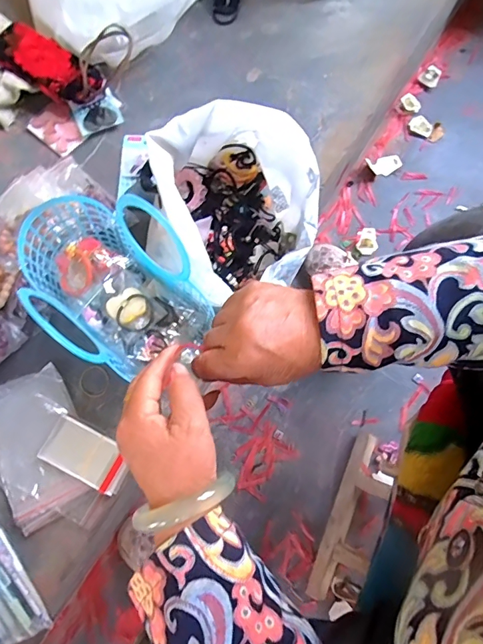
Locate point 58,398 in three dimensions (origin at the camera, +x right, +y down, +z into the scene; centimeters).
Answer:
(-26.4, 11.1, 60.7)

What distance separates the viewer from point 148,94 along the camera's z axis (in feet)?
2.432

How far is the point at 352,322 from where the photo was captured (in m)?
0.301

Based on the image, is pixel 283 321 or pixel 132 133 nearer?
pixel 283 321

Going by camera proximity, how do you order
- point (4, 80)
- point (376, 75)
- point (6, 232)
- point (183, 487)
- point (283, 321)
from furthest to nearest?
1. point (376, 75)
2. point (4, 80)
3. point (6, 232)
4. point (283, 321)
5. point (183, 487)

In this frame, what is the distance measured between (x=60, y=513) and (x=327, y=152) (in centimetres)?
68.9

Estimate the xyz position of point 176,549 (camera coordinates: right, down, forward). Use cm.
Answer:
(-4.1, 14.5, 26.7)

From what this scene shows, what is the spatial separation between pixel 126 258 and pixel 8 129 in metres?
0.379

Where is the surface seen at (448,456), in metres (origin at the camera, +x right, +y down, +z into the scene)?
(0.234, 0.152, 0.474)

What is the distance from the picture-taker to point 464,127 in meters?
0.962

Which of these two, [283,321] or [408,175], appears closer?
[283,321]

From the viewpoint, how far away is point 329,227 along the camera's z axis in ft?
2.928

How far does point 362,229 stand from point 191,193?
403mm

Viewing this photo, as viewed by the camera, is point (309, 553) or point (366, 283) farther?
point (309, 553)

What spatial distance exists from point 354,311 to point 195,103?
60.8 centimetres

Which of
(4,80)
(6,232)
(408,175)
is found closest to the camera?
(6,232)

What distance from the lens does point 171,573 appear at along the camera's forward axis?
10.42 inches

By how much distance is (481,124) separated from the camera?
97.1cm

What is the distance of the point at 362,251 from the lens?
865 millimetres

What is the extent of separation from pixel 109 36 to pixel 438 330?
72.5 centimetres

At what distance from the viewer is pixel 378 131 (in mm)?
943

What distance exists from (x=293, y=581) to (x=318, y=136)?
0.777 metres

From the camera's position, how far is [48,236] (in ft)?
1.878
